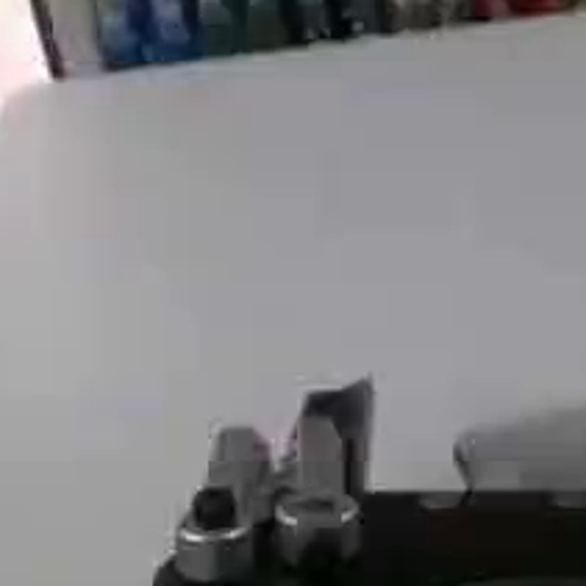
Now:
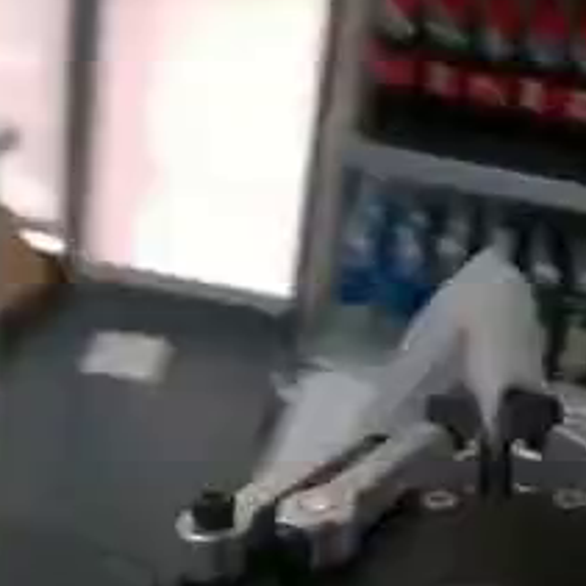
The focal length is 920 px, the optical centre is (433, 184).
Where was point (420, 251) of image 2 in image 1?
[180, 6]
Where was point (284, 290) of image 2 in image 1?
hidden
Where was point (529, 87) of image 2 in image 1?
out of view
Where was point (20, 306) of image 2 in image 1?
out of view
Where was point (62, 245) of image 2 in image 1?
out of view
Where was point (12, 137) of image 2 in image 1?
out of view
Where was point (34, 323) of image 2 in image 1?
out of view
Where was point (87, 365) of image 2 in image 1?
out of view
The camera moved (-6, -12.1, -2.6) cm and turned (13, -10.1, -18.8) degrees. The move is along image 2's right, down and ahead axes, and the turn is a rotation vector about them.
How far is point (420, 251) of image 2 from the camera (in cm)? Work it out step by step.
Same point in image 1: (180, 6)
Lens distortion: small
Without the rotation = (180, 6) rotated by (-13, 10.1, 18.8) degrees = (383, 173)
Disparity in y = 173 - 251 = -78 px
Pixels from centre = 173 - 184 = -11 px
Depth = (focal length × move down - pixels from centre × move ahead) / disparity = (920 × (-12.1) - (-11) × (-2.6)) / (-78) = (-11132 - 28.6) / (-78) = -11160.6 / (-78) = 143.1 cm
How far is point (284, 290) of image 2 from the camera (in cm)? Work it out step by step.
Same point in image 1: hidden, so can't triangulate
Depth ≈ 218.2 cm
